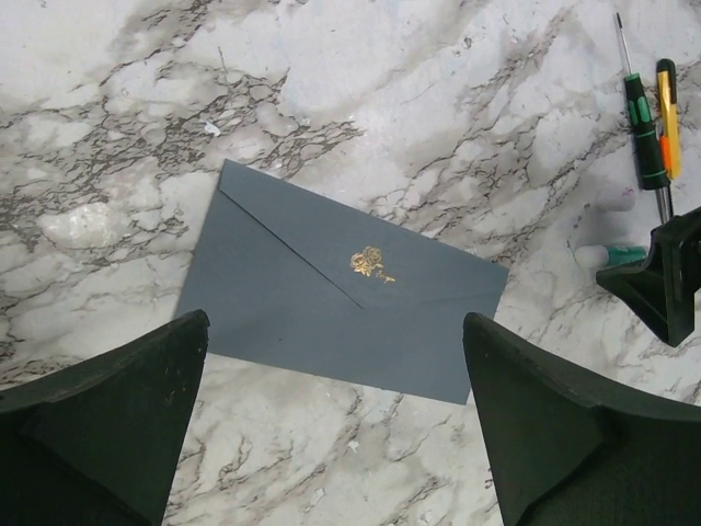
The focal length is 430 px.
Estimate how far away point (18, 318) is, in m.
0.21
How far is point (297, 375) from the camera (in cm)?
27.6
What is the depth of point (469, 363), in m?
0.14
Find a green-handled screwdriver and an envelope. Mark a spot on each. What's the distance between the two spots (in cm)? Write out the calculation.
Green-handled screwdriver: pixel (648, 153), depth: about 36.1 cm
Envelope: pixel (310, 285), depth: about 27.0 cm
Gap in the image plane: about 29.9 cm
Depth gap = 36.1 - 27.0 = 9.1 cm
Distance = sqrt(gap in the image plane^2 + depth gap^2) = sqrt(29.9^2 + 9.1^2) = 31.3 cm
